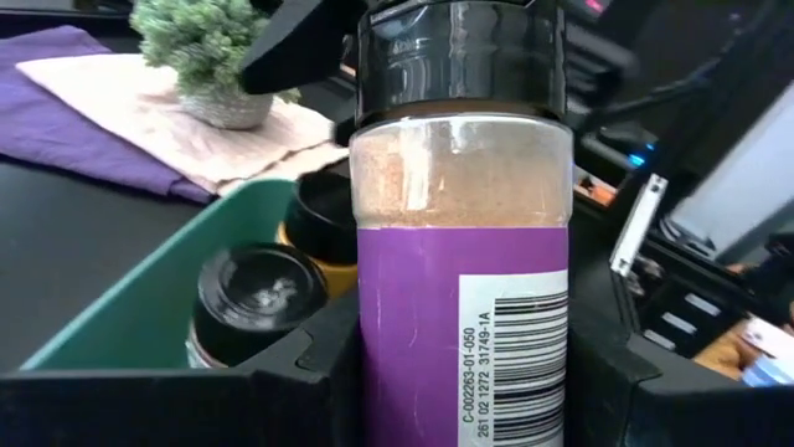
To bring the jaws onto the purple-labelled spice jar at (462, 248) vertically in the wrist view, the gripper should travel 3cm up.
